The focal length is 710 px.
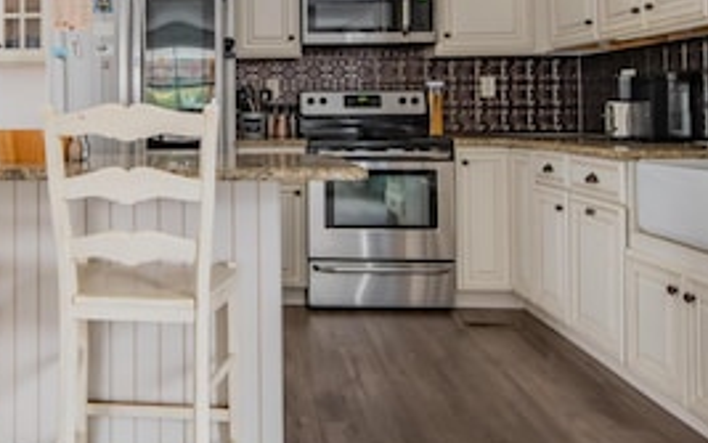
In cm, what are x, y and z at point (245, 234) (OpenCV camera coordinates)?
(-33, 3, 207)

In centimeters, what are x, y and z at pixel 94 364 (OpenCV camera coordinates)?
(-79, 43, 209)

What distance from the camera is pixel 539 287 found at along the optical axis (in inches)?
152

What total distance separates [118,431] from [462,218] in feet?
7.90

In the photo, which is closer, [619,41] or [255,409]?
[255,409]

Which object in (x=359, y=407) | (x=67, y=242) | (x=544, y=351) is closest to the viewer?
(x=67, y=242)

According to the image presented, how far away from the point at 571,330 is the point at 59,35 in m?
2.95

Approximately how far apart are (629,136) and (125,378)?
9.25 feet

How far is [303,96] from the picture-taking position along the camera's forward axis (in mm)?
4299

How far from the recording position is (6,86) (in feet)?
13.7

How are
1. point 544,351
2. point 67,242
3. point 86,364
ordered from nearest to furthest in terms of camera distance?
point 67,242, point 86,364, point 544,351

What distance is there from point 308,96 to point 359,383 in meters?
1.94

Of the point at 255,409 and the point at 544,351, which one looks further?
the point at 544,351

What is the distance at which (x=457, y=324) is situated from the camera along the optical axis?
3.89m

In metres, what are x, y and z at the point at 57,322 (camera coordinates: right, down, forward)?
(-0.91, 0.31, 2.09)

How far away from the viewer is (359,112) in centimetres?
435

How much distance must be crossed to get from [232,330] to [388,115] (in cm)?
260

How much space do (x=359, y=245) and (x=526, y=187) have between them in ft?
3.00

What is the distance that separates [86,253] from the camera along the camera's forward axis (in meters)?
1.60

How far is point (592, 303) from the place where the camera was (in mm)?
3315

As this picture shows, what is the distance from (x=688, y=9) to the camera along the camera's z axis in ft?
9.98

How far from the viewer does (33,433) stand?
7.00ft

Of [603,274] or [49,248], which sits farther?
[603,274]
